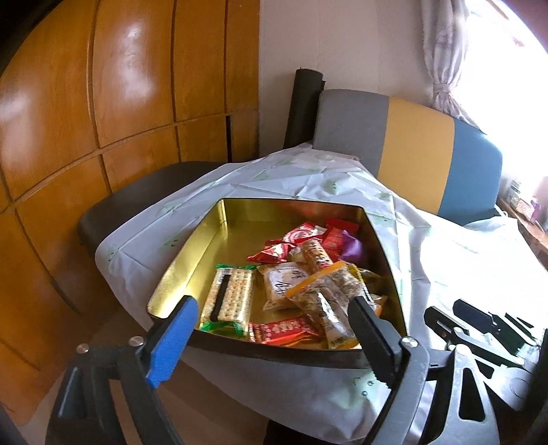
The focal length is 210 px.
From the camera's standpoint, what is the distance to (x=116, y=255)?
330 millimetres

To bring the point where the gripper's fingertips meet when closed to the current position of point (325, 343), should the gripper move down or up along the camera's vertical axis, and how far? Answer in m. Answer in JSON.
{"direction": "down", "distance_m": 0.077}

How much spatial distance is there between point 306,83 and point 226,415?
161.7 centimetres

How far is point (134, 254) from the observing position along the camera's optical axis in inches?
13.15

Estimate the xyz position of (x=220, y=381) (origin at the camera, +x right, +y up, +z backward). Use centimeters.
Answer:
(-5.9, -16.1, -19.3)

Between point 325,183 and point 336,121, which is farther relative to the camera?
point 336,121

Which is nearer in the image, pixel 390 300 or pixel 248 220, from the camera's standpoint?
pixel 390 300

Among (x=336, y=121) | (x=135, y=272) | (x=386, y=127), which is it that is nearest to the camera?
(x=135, y=272)

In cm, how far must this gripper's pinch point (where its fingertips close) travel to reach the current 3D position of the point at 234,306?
11.8

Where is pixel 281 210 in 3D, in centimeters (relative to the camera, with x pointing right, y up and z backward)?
(1.8, 5.5, -40.0)

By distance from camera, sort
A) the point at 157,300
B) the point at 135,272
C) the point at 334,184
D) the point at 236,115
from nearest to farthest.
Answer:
the point at 157,300, the point at 135,272, the point at 334,184, the point at 236,115

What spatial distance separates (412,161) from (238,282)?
1022 mm

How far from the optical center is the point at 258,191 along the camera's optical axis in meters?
0.52

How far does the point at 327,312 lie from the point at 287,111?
1434mm

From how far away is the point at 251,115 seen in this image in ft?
4.16

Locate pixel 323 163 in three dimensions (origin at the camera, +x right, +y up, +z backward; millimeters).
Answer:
(193, 286, -742)

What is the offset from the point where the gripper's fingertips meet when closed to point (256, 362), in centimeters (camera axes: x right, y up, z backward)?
(-1.7, -9.9, -7.0)

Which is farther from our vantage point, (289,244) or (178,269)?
(289,244)

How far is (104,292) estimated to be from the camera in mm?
709

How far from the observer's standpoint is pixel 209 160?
107.6 centimetres

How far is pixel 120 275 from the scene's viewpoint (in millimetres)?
299

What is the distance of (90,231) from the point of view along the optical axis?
0.40 meters

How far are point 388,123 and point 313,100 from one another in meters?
0.45

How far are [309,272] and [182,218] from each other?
1.006ft

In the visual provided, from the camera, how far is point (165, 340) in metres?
0.07

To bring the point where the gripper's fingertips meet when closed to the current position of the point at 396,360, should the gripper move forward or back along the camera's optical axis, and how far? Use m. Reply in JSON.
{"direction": "back", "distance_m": 0.069}

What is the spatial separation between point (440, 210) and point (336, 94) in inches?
32.12
